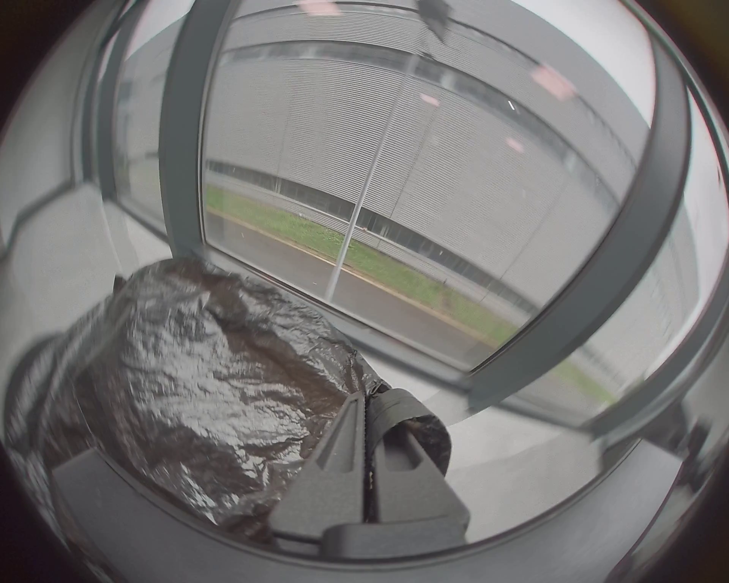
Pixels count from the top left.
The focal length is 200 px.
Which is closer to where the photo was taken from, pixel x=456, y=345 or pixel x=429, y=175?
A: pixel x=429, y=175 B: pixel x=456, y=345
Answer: A: pixel x=429, y=175
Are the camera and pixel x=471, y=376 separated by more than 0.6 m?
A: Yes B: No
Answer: A: Yes
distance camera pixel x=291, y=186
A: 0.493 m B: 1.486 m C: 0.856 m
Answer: A: 0.493 m
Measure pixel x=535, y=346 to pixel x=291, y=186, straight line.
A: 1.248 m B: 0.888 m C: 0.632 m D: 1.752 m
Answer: B: 0.888 m
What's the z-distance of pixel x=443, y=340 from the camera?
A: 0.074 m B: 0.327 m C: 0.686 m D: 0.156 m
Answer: C: 0.686 m
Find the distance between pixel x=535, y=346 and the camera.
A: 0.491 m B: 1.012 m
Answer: A: 0.491 m
